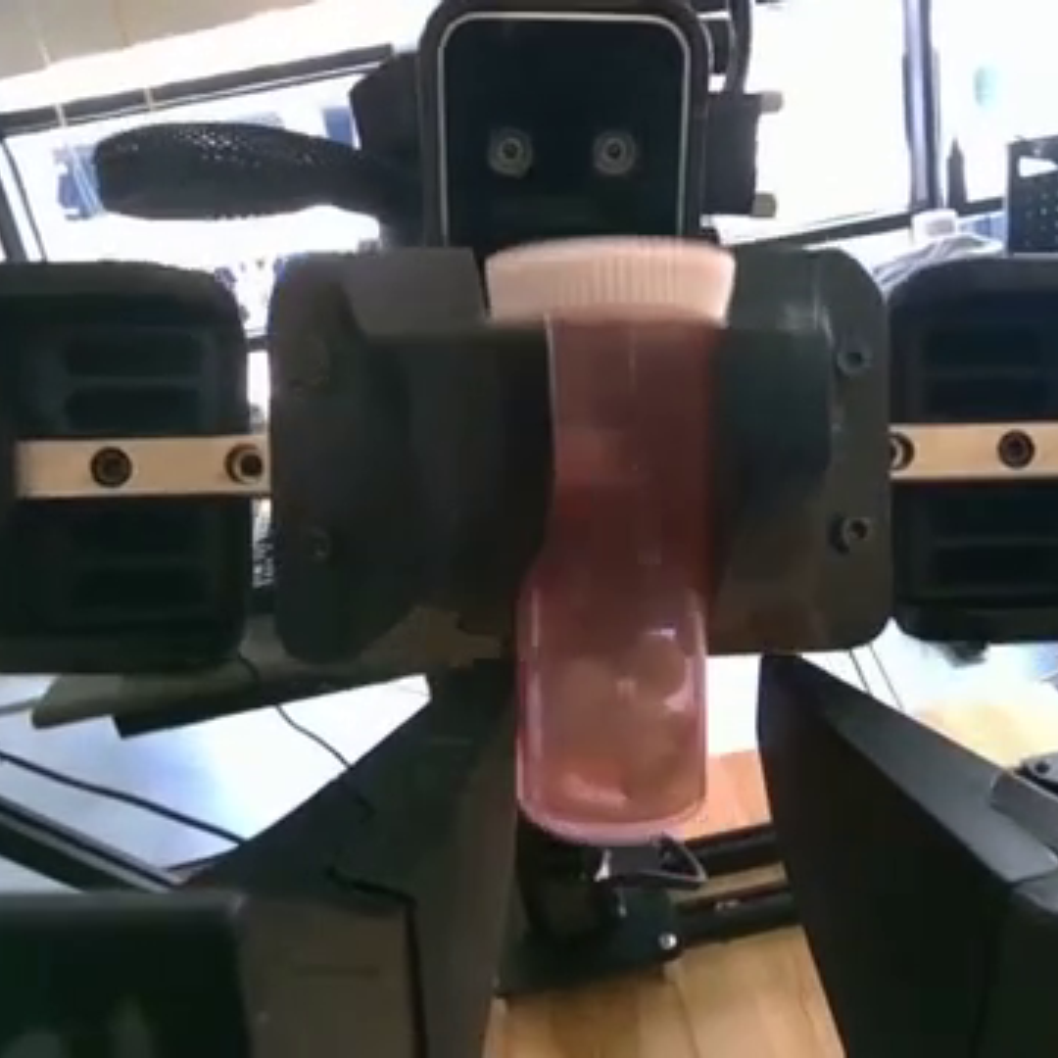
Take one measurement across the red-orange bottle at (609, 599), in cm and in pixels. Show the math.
True size ≈ 7.3 cm
Opposite edges: (609, 239), (609, 844)
Size in the image = 844 − 239 = 605 px
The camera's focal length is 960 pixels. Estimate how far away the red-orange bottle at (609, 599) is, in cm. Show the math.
Depth = focal length × true size / size in the image = 960 × 7.3 / 605 = 11.6 cm
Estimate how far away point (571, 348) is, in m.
0.112
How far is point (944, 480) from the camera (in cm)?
14.6
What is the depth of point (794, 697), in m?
0.096
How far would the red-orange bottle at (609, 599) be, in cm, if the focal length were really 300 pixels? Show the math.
Depth = focal length × true size / size in the image = 300 × 7.3 / 605 = 3.6 cm
